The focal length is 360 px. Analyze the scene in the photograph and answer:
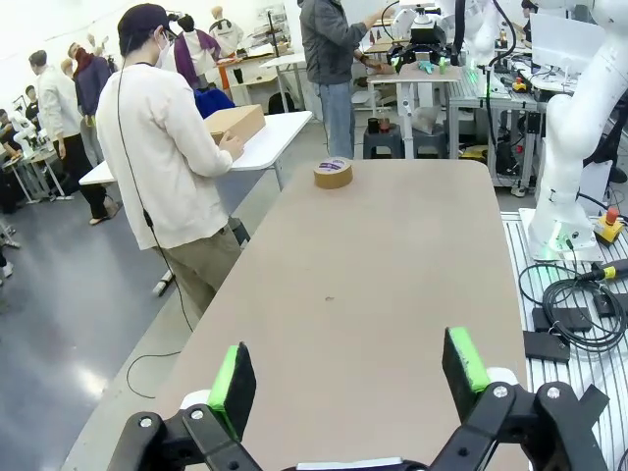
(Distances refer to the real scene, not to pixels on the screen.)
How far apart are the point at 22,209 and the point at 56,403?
411.9 centimetres

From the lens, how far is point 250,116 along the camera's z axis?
1.45 meters

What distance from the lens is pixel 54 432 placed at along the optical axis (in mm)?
1340

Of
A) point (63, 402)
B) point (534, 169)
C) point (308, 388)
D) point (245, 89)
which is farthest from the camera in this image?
point (245, 89)

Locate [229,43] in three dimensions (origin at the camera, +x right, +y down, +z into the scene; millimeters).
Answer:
(-1116, -2630, 4171)

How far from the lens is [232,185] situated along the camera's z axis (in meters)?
3.01

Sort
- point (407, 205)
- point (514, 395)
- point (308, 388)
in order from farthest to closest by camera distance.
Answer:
point (407, 205)
point (308, 388)
point (514, 395)

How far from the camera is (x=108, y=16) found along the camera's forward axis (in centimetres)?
397.5

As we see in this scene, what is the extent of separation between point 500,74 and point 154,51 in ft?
7.87

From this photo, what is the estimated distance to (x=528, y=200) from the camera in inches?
86.74

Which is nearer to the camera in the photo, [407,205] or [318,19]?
[407,205]

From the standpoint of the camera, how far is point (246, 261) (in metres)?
0.79

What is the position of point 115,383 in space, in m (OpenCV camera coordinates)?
(-1.056, 0.765, 1.594)

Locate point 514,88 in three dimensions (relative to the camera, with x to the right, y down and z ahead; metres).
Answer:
(1.345, -1.008, 1.950)

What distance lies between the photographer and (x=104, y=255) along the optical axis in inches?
101.90

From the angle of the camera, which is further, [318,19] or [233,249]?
[318,19]

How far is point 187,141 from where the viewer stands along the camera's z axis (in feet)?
3.08

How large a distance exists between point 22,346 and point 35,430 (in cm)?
81.2

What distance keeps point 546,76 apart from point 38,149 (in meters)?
5.24

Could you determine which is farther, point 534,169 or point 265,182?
point 265,182

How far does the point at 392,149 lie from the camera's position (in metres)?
2.55

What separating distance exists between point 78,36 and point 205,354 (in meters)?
5.62

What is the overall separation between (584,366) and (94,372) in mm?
2175
